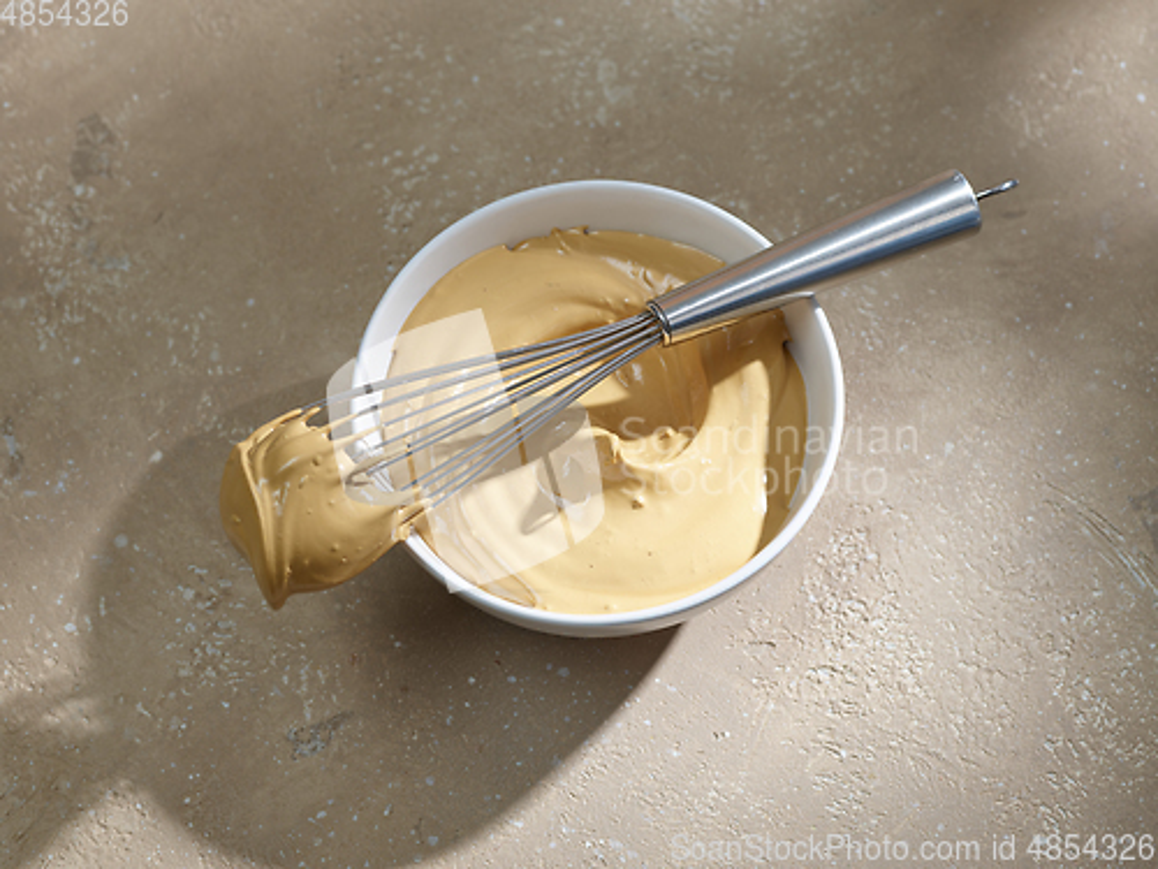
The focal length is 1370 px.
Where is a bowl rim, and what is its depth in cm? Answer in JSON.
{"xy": [672, 605], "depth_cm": 39.2}
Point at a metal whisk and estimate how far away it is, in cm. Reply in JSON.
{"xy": [621, 344], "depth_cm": 40.7}
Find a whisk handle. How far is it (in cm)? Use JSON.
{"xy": [825, 258], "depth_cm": 40.2}
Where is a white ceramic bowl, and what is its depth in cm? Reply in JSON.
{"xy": [656, 223], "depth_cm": 43.8}
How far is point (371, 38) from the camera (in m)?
0.511
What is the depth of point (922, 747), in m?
0.458
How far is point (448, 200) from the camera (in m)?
0.496
